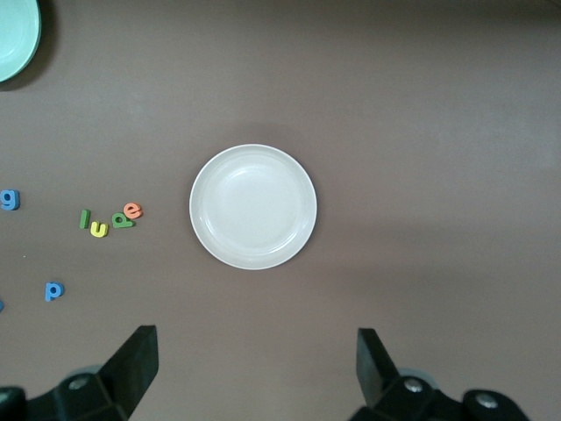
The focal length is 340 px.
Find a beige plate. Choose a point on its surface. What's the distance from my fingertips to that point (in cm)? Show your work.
Where the fingertips would meet: at (260, 335), depth ≈ 16.4 cm
Beige plate: at (254, 207), depth ≈ 55.1 cm
Ahead = object depth - fingertip depth = 55.1 - 16.4 = 38.7 cm
Right of the fingertips ≈ -3.5 cm
Down from the fingertips ≈ -6.7 cm
Total distance = √(ahead² + right² + down²) = √(38.7² + (-3.5)² + (-6.7)²) = 39.4 cm
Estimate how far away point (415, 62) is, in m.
0.521
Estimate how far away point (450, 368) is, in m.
0.605
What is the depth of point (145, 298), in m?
0.580
